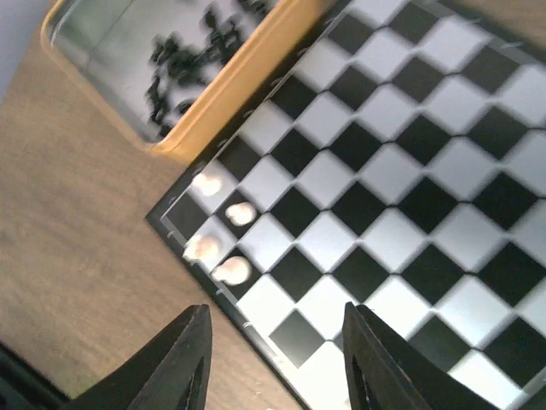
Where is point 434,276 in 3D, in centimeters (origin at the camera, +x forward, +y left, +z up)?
(21.2, -10.5, -4.6)

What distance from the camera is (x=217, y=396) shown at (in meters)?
0.259

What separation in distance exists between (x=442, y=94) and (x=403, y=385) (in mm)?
222

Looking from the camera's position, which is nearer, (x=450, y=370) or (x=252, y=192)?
(x=450, y=370)

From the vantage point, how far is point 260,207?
25.3cm

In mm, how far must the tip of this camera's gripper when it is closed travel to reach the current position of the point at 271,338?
153

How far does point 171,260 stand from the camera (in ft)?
0.941

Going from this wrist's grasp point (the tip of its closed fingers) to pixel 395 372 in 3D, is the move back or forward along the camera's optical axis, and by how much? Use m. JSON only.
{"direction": "back", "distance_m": 0.034}

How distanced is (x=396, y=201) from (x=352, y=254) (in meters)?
0.047

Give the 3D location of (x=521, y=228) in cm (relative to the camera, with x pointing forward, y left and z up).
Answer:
(20.3, -15.4, -1.4)

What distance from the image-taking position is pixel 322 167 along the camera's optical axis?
0.244 meters

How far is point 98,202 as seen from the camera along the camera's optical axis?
319 mm

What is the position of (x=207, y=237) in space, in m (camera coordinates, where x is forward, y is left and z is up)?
(0.261, 0.050, -0.025)

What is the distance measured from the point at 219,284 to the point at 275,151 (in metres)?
0.110

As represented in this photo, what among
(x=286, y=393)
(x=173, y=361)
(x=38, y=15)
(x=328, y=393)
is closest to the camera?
(x=173, y=361)

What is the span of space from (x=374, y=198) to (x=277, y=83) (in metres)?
0.119

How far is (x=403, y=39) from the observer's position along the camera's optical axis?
0.788 feet

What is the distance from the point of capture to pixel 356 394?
84 mm

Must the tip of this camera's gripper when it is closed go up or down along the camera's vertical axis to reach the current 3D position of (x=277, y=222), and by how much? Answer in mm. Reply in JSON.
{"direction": "up", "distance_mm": 21}

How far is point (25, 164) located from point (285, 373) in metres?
0.342

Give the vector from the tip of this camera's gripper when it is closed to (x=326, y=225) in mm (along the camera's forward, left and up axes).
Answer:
(141, -37, 20)

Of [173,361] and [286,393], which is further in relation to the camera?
[286,393]

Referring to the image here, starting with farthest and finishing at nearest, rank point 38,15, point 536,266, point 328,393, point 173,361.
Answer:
point 38,15 > point 328,393 > point 536,266 > point 173,361

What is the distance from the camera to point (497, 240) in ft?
0.673

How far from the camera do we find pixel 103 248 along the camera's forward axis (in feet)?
1.014

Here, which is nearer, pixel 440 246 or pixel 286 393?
pixel 440 246

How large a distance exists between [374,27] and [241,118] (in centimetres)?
12.2
